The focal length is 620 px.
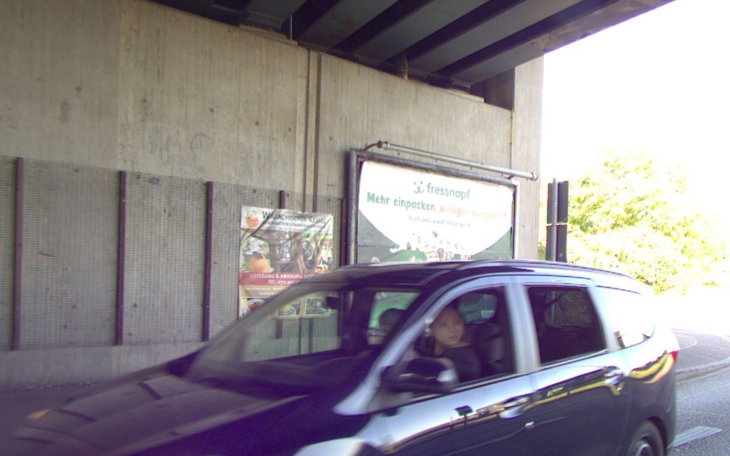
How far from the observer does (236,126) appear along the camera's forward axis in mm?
8608

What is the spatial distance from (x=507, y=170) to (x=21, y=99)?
288 inches

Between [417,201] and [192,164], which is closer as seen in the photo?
[192,164]

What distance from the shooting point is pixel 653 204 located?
53947 millimetres

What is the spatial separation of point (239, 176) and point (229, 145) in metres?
0.41

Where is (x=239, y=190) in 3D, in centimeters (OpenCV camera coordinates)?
(-166, -46, 857)

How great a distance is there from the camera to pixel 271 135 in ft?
29.2

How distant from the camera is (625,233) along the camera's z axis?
159ft

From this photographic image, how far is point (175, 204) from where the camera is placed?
8.07 meters

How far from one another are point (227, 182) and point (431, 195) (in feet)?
11.7

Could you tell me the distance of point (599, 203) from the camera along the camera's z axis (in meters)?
64.5

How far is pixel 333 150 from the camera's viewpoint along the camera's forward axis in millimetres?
9481

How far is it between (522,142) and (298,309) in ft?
30.7

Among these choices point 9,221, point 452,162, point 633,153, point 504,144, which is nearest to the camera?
point 9,221

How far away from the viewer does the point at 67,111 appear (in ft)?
24.3

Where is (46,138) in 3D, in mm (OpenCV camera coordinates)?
(-3503, -941, 7253)

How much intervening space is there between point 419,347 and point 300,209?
531 centimetres

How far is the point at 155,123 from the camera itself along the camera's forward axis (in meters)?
7.96

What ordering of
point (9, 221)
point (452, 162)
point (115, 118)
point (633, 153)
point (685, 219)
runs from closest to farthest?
point (9, 221) → point (115, 118) → point (452, 162) → point (685, 219) → point (633, 153)

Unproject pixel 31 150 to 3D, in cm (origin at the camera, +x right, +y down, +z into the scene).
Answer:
(-362, -80, 716)

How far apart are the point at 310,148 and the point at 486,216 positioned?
3664 millimetres

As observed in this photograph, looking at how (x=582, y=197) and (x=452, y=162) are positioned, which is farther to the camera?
(x=582, y=197)

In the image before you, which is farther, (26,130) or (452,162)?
(452,162)
